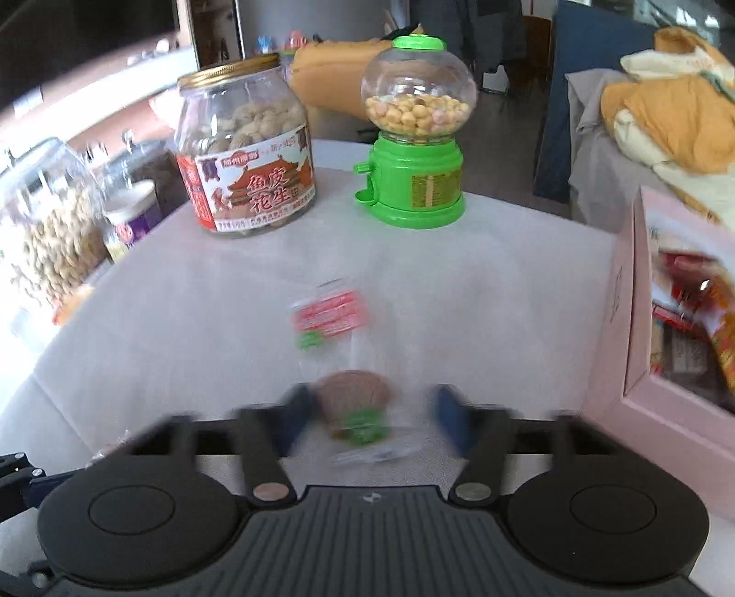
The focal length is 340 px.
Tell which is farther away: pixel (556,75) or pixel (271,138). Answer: Pixel (556,75).
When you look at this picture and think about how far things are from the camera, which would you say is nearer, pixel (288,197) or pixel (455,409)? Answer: Pixel (455,409).
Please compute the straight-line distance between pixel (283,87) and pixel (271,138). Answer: Approx. 5.2 cm.
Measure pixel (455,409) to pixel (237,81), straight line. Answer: Approx. 24.9 cm.
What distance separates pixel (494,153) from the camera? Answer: Approx. 164.7 cm.
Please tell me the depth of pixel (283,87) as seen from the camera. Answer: Approx. 22.1 cm.
